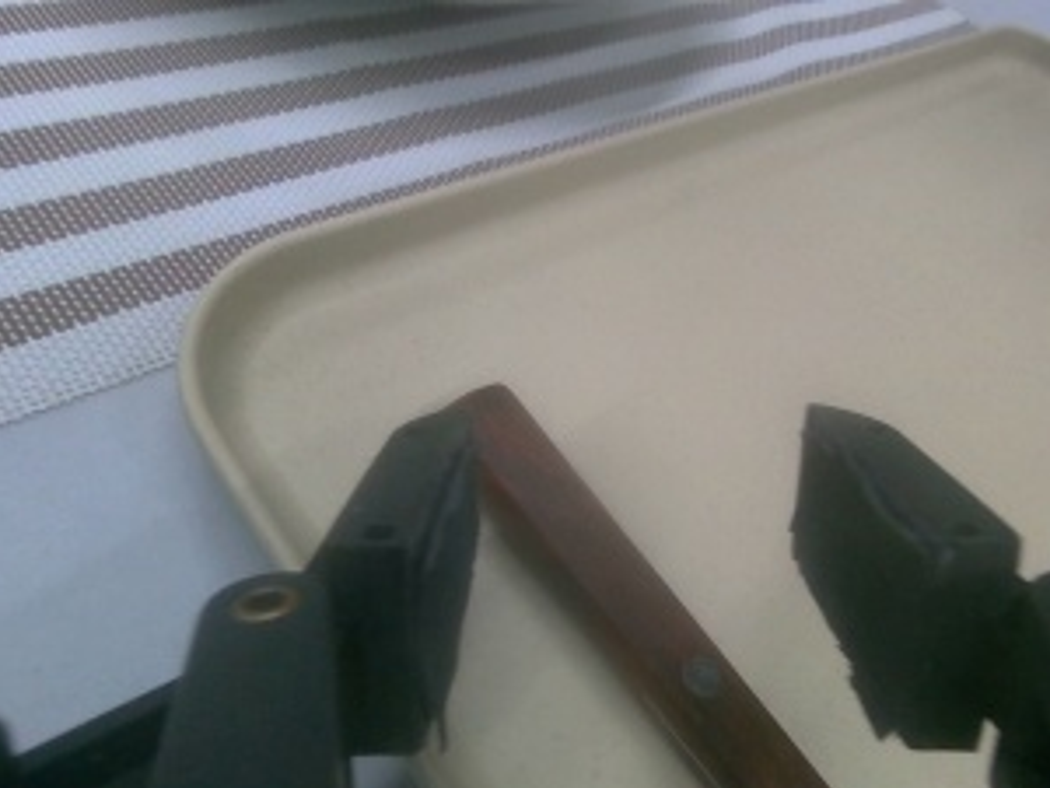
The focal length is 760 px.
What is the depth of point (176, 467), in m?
0.13
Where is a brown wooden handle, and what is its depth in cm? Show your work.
Location: (750, 765)
Edge pixels: (613, 656), (678, 604)
Size in pixels = sqrt((678 - 613)^2 + (656 - 604)^2) = 83 px
Real size ≈ 1.3 cm
Distance from the camera = focal length * real size / size in pixels = 760 * 1.3 / 83 = 11.9 cm
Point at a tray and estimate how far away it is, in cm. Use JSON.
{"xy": [932, 243], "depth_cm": 22.6}
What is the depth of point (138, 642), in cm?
11.1
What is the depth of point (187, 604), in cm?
11.6
